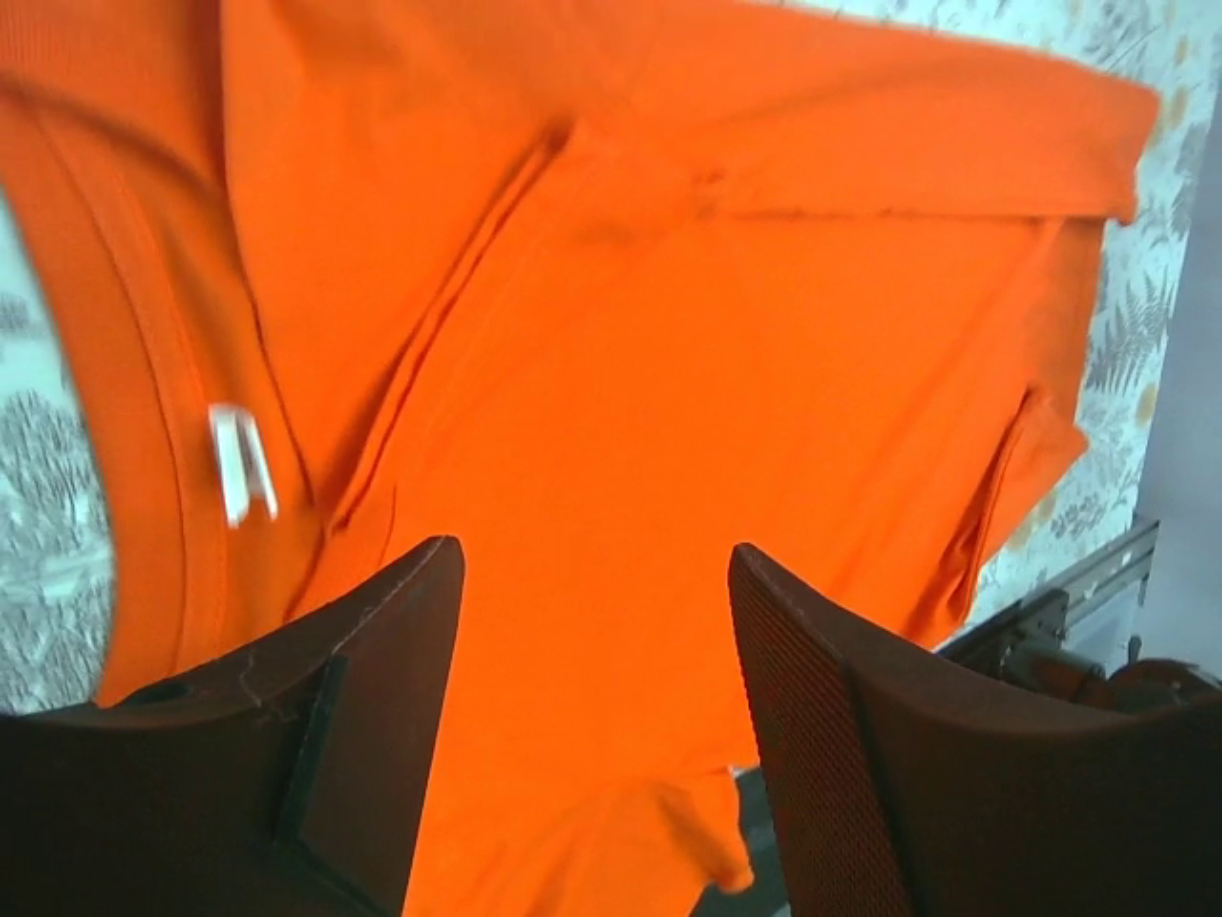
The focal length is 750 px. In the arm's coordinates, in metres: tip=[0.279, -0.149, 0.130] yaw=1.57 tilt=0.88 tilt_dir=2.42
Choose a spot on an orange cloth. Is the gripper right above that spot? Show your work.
Orange cloth: pixel (608, 291)
Where the gripper would land: (374, 450)
Error right in the picture ≈ 0.092 m
Error up in the picture ≈ 0.047 m
Picture right, in the arm's axes = (cos(yaw), sin(yaw)) = (cos(1.57), sin(1.57)) = (0.001, 1.000)
Picture up, in the arm's axes = (-sin(yaw), cos(yaw)) = (-1.000, 0.001)
Move = error right × picture right + error up × picture up = 0.092 × (0.001, 1.000) + 0.047 × (-1.000, 0.001) = (-0.047, 0.092) m
New position = tip + move = (0.279, -0.149) + (-0.047, 0.092) = (0.232, -0.057) m
Length of the move = √((-0.047)² + 0.092²) = 0.103 m
Lined up (within 0.02 m)? 0.103 ≥ 0.02, so no
